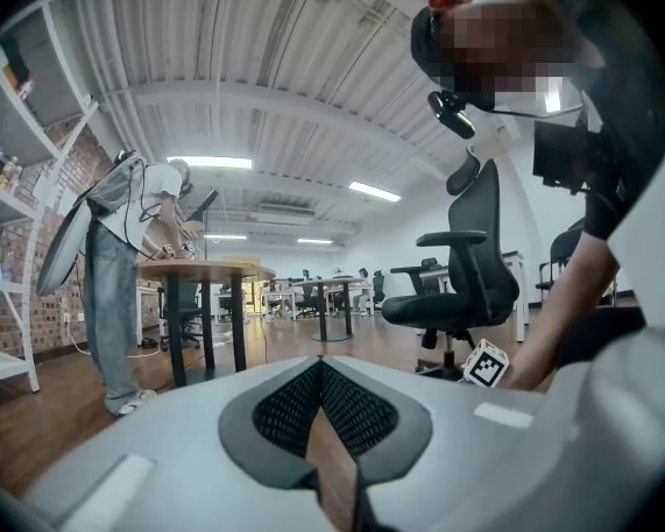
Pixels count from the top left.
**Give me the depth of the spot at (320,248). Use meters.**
5.36

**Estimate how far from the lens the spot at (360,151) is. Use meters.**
2.91

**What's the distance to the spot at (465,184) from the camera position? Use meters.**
0.78

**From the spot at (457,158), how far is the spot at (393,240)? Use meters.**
2.38

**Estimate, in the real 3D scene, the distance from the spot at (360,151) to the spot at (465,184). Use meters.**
2.71

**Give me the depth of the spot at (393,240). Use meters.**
4.39

